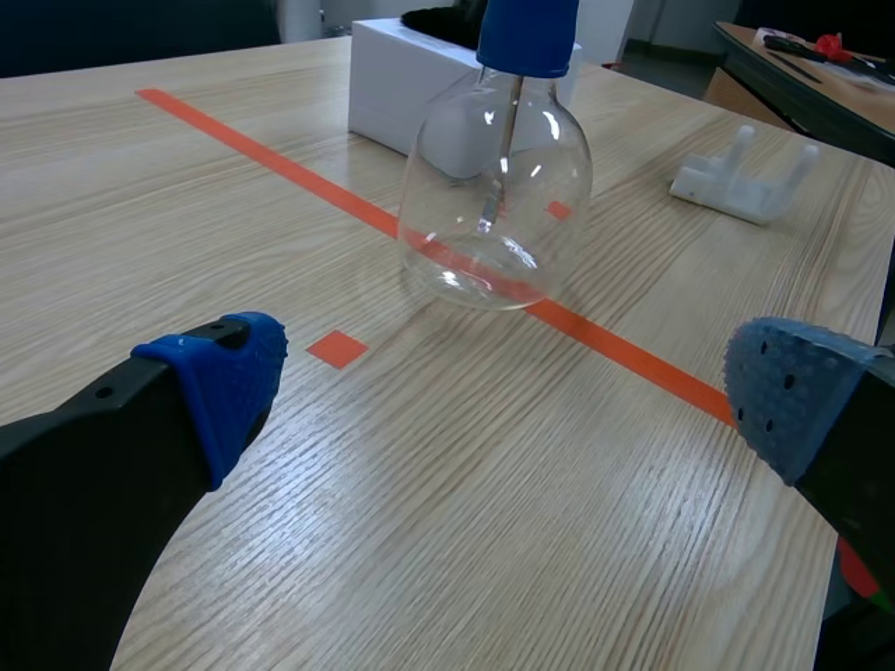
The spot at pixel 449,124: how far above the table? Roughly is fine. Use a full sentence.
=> Measured up from the table, the spot at pixel 449,124 is at 0.09 metres.
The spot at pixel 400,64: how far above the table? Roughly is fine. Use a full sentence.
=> Measured up from the table, the spot at pixel 400,64 is at 0.06 metres.
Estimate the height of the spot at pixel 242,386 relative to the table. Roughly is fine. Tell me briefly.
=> The spot at pixel 242,386 is 0.10 metres above the table.
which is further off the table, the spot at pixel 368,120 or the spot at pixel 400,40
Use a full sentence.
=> Of the spot at pixel 368,120 and the spot at pixel 400,40, the spot at pixel 400,40 is higher.
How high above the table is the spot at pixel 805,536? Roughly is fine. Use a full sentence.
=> Measured up from the table, the spot at pixel 805,536 is at 0.00 metres.
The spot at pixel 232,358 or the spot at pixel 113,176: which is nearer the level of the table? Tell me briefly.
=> The one that's lower is the spot at pixel 113,176.
